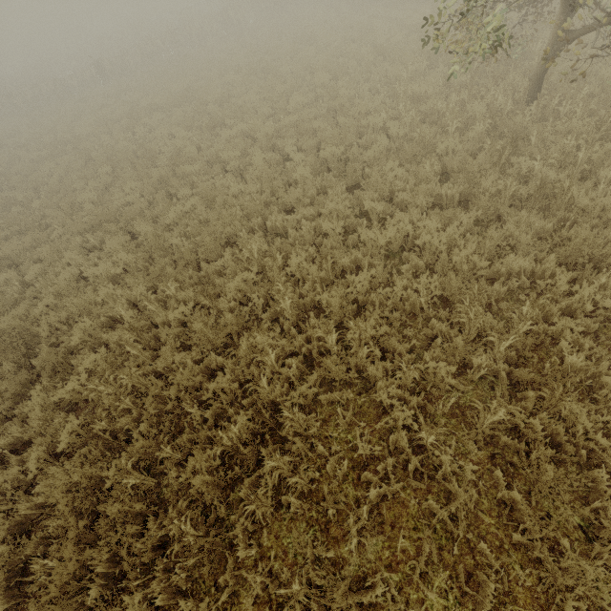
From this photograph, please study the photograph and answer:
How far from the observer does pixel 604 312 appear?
419cm

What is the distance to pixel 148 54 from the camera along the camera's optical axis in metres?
23.8

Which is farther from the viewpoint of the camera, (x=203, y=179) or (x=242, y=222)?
(x=203, y=179)

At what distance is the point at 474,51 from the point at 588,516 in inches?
251

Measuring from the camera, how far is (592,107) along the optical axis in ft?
21.3

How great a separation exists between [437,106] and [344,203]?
456 centimetres

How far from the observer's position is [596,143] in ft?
18.5

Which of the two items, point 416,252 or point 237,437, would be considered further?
point 416,252

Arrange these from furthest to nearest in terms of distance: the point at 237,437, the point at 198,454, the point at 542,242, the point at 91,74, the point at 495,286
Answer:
1. the point at 91,74
2. the point at 542,242
3. the point at 495,286
4. the point at 237,437
5. the point at 198,454

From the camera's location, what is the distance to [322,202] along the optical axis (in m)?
7.25

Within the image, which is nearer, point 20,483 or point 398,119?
point 20,483

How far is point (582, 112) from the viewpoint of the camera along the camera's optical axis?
21.7ft

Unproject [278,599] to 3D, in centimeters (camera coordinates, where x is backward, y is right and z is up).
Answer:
(-338, -30, -325)

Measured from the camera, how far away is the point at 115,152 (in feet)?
41.9

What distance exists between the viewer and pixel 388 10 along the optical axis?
16266 millimetres

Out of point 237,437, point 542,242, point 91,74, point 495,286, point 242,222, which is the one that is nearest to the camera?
point 237,437

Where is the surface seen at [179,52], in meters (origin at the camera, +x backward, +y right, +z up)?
(-23.70, -9.74, 19.59)

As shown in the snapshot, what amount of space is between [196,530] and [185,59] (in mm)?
26092

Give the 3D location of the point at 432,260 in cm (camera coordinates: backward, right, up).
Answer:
(-531, 221, 79)

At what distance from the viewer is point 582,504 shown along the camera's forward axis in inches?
128

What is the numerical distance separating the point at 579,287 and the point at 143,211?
35.3 ft
